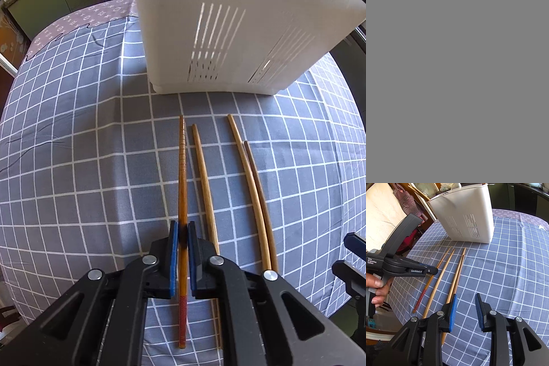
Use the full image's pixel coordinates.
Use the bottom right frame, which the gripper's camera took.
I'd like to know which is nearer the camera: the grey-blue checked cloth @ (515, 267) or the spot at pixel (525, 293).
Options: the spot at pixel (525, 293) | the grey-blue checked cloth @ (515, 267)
the spot at pixel (525, 293)
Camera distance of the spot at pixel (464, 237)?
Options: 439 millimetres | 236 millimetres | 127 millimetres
236 millimetres
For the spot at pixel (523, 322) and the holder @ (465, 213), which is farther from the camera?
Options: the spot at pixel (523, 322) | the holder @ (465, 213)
the holder @ (465, 213)
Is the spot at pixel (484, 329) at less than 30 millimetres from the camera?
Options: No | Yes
No
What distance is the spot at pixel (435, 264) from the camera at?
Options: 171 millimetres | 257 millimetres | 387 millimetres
257 millimetres
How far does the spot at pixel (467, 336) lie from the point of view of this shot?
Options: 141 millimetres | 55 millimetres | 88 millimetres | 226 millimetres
141 millimetres
